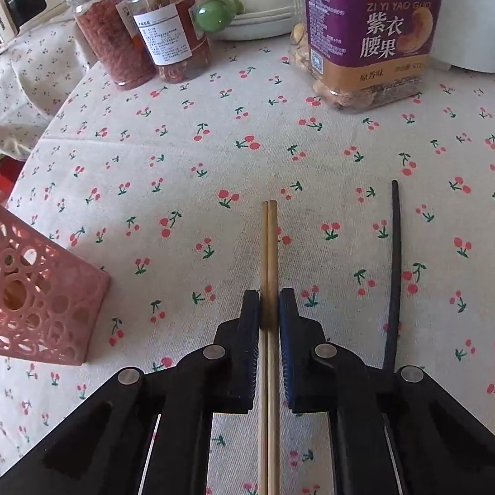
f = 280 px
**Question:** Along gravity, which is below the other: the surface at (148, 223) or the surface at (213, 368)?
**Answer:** surface at (148, 223)

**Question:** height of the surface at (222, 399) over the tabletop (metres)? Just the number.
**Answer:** 0.068

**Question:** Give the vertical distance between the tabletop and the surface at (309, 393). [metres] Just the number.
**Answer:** 0.064

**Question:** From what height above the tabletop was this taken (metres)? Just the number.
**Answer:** 0.145

